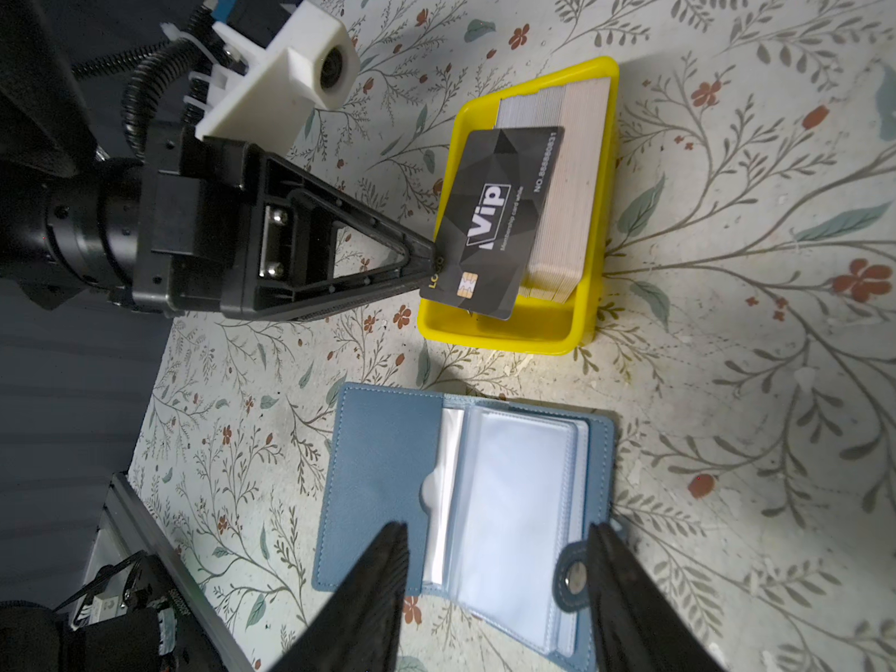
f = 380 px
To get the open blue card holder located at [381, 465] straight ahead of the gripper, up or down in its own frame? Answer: down
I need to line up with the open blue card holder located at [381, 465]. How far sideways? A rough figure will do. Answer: 6 centimeters left
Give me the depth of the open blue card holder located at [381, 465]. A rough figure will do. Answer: roughly 20 centimeters
